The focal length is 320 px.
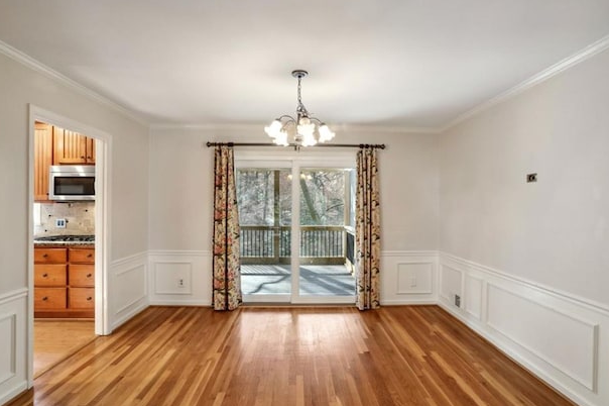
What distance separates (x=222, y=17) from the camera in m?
1.99

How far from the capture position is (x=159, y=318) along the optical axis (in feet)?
14.0

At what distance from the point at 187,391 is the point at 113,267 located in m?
2.00

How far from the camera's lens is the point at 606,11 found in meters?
1.89

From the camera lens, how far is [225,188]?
182 inches

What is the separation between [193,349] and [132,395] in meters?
0.83

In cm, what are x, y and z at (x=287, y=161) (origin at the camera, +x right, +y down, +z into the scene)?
(-25, -64, 487)

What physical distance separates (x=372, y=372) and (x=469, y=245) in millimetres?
2099

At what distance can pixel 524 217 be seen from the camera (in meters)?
2.98

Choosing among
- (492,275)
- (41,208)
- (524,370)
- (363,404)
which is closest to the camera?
(363,404)

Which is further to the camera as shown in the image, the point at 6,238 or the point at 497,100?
the point at 497,100

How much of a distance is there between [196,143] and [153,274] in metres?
2.03

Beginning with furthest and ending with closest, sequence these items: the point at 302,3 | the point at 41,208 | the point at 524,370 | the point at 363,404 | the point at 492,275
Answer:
the point at 41,208 > the point at 492,275 > the point at 524,370 > the point at 363,404 > the point at 302,3

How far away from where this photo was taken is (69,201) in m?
4.35

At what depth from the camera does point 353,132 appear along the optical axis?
4811 mm

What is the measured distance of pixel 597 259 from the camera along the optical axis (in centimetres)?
225

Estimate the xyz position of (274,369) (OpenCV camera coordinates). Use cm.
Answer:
(-27, 154, 295)

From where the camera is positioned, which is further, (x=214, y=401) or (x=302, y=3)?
(x=214, y=401)

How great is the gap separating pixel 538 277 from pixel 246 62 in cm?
316

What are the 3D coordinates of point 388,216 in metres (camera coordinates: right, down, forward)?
(1.29, 0.21, 4.84)

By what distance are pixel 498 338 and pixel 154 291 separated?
14.9ft

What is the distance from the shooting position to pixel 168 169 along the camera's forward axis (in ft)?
15.6

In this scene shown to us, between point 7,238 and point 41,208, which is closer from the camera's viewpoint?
point 7,238
